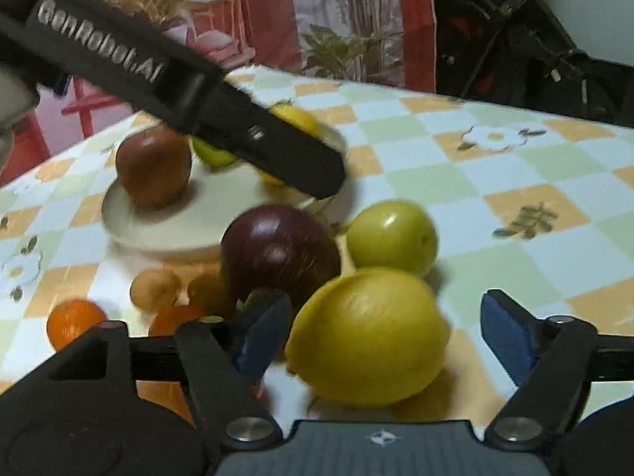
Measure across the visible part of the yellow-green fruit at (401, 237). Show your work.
Physical size: about 4.7 cm
Edges: (346, 228), (438, 243)
Size in pixels = sqrt((438 - 346)^2 + (243 - 228)^2) = 93 px
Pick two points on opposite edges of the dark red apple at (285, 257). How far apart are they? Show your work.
Physical size: about 5.7 cm
Edges: (220, 247), (341, 266)
Size in pixels = sqrt((341 - 220)^2 + (266 - 247)^2) = 122 px
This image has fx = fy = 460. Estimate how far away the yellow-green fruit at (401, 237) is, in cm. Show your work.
Distance from the camera = focal length * physical size / size in pixels = 460 * 4.7 / 93 = 23.2 cm
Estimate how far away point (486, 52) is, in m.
1.145
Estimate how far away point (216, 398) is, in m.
0.063
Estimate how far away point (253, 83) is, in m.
0.594
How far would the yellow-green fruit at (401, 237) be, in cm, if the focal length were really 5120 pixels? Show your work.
Distance from the camera = focal length * physical size / size in pixels = 5120 * 4.7 / 93 = 258.8 cm
